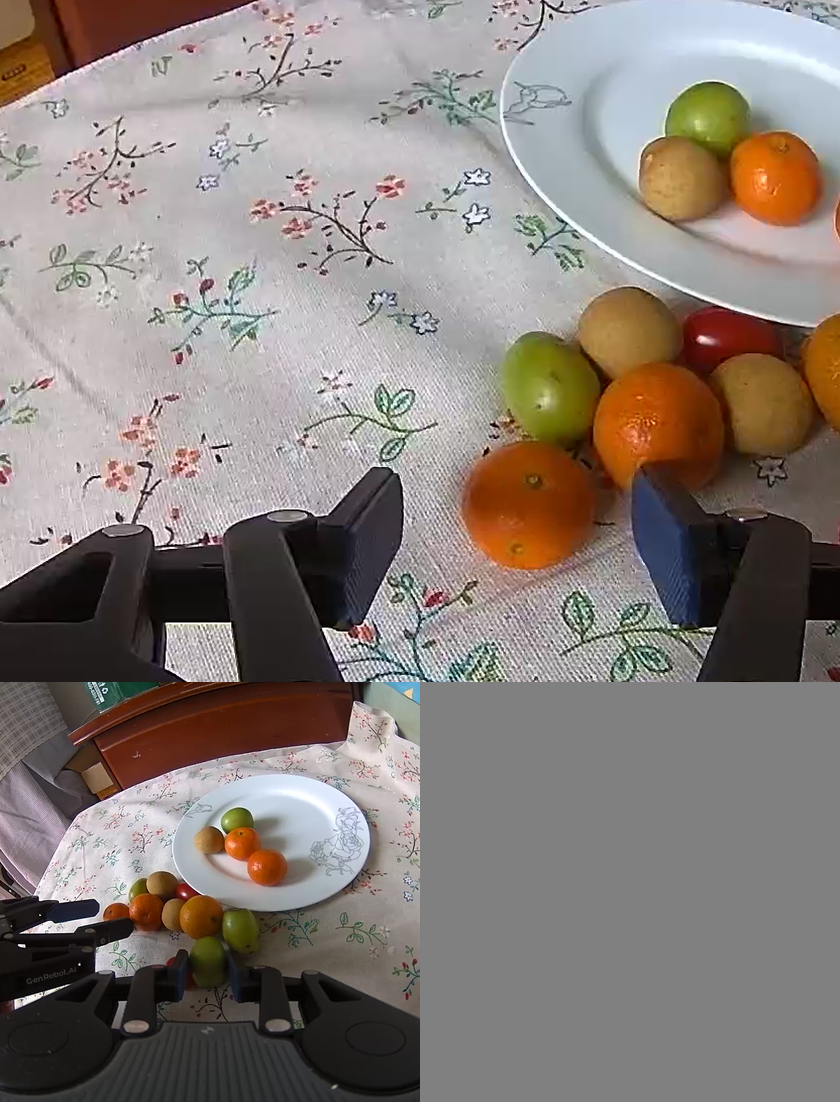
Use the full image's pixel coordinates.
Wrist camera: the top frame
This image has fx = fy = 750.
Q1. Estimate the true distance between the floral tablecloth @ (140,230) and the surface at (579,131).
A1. Approximately 0.162 metres

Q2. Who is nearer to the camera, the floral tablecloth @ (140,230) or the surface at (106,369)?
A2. The surface at (106,369)

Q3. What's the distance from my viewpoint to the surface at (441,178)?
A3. Approximately 0.259 metres

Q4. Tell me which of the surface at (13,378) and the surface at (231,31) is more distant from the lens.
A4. The surface at (231,31)

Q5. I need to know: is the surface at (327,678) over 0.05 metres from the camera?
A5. Yes

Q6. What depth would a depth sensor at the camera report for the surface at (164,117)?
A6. Approximately 0.296 metres

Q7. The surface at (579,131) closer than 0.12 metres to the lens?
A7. No

